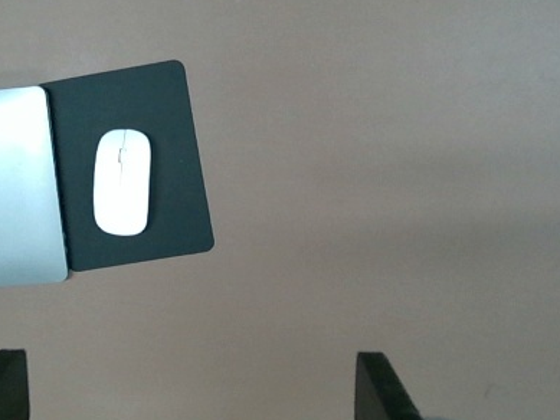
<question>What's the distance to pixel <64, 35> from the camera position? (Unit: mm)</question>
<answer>563 millimeters</answer>
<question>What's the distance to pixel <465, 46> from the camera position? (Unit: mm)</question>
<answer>595 millimeters</answer>
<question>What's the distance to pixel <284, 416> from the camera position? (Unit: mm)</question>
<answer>646 millimeters</answer>
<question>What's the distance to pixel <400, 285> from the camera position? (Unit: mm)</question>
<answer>631 millimeters</answer>
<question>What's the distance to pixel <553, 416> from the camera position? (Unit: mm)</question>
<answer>666 millimeters</answer>
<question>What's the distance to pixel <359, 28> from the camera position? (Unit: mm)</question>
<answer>584 millimeters</answer>
